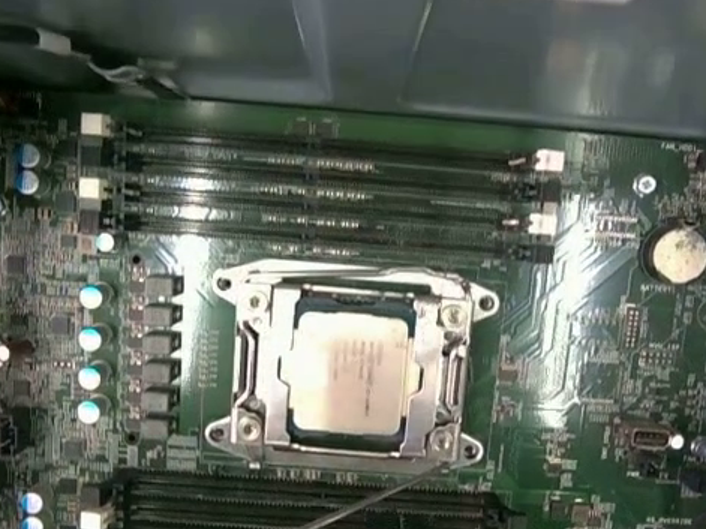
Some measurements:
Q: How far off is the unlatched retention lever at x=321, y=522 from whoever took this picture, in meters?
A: 0.217
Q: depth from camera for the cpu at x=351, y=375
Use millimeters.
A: 209
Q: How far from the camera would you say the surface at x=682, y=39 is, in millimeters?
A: 124
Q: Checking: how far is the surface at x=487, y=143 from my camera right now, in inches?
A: 8.3
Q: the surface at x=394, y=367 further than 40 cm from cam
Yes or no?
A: No.
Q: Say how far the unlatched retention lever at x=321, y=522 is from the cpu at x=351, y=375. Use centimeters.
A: 6.0
